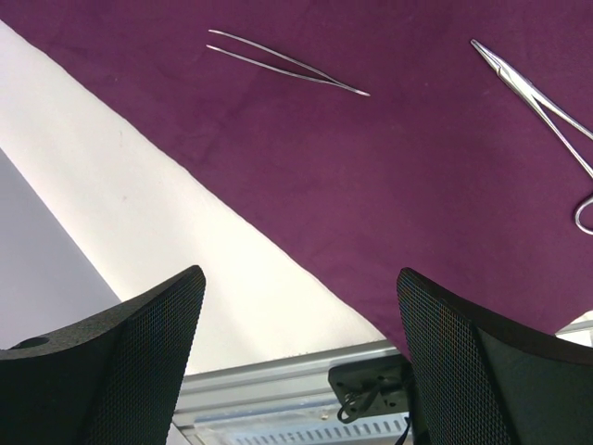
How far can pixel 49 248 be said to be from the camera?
1.059 feet

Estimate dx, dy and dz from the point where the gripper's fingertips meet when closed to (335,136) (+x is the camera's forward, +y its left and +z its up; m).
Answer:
(0.088, -0.023, 0.078)

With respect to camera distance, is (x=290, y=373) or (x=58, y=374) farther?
(x=290, y=373)

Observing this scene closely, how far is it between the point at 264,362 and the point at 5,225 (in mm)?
265

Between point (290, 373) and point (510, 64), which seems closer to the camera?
point (510, 64)

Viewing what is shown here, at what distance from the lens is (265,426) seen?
0.410 m

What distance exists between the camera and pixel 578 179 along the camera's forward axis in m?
0.231

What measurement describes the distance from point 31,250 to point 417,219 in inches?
13.17

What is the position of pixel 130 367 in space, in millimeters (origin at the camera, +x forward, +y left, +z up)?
(85, 41, -34)

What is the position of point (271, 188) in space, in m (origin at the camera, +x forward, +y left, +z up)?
(0.261, 0.023, 0.026)

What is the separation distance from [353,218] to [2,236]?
30.4cm

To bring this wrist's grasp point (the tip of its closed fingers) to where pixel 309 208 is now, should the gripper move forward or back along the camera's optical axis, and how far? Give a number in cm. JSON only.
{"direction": "forward", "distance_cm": 11.6}

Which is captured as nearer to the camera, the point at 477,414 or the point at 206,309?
the point at 477,414

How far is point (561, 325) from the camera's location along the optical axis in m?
0.285

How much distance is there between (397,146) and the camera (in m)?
0.235

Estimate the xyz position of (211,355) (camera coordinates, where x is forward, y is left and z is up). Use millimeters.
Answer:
(368, 93, -133)

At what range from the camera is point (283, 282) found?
1.006ft

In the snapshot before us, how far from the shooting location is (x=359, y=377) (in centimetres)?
35.0

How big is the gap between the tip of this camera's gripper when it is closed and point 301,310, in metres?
0.179

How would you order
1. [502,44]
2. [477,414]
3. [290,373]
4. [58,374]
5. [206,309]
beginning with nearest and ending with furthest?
1. [58,374]
2. [477,414]
3. [502,44]
4. [206,309]
5. [290,373]

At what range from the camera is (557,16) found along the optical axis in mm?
190

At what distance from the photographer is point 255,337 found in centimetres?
34.6

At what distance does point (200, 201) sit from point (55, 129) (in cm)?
11.7

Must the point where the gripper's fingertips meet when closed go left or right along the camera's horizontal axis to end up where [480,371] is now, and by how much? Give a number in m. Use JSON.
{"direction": "right", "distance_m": 0.041}

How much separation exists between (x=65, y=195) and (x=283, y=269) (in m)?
0.189

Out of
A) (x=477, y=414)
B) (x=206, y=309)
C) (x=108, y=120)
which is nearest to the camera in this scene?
(x=477, y=414)

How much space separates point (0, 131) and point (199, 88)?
6.54 inches
